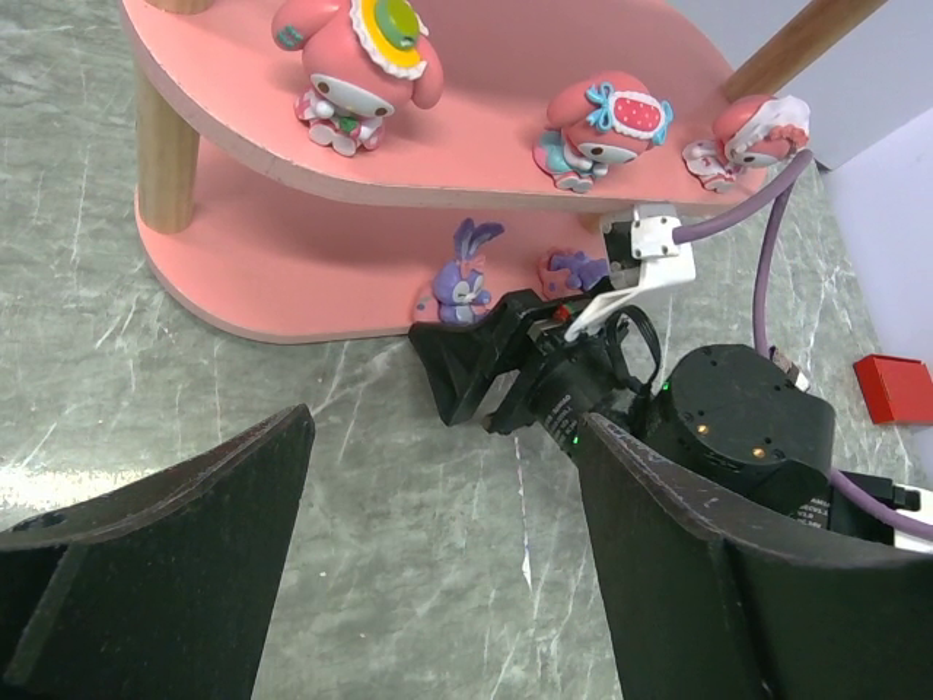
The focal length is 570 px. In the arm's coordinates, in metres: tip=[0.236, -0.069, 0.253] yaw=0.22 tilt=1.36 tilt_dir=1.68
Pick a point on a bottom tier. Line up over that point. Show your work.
Bottom tier: at (277, 263)
Where the gripper would land: (270, 535)
Error right in the image ≈ -0.028 m
Error up in the image ≈ 0.169 m
Image right, in the arm's axes = (cos(yaw), sin(yaw)) = (cos(0.22), sin(0.22)) = (0.976, 0.218)
Image up, in the arm's axes = (-sin(yaw), cos(yaw)) = (-0.218, 0.976)
Move = error right * image right + error up * image up = -0.028 * (0.976, 0.218) + 0.169 * (-0.218, 0.976) = (-0.064, 0.159) m
Target = tip + move = (0.236, -0.069) + (-0.064, 0.159) = (0.172, 0.090) m
Length of the move = sqrt((-0.064)^2 + 0.159^2) = 0.171 m
Lined up to begin with (within 0.02 m)? 0.171 >= 0.02, so no
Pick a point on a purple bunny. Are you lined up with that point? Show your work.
Purple bunny: at (458, 290)
Where the gripper would land: (270, 535)
Error right in the image ≈ 0.084 m
Error up in the image ≈ 0.155 m
Image right, in the arm's axes = (cos(yaw), sin(yaw)) = (cos(0.22), sin(0.22)) = (0.976, 0.218)
Image up, in the arm's axes = (-sin(yaw), cos(yaw)) = (-0.218, 0.976)
Move = error right * image right + error up * image up = 0.084 * (0.976, 0.218) + 0.155 * (-0.218, 0.976) = (0.048, 0.170) m
Target = tip + move = (0.236, -0.069) + (0.048, 0.170) = (0.284, 0.101) m
Length of the move = sqrt(0.048^2 + 0.170^2) = 0.177 m
Lined up (within 0.02 m)? 0.177 >= 0.02, so no
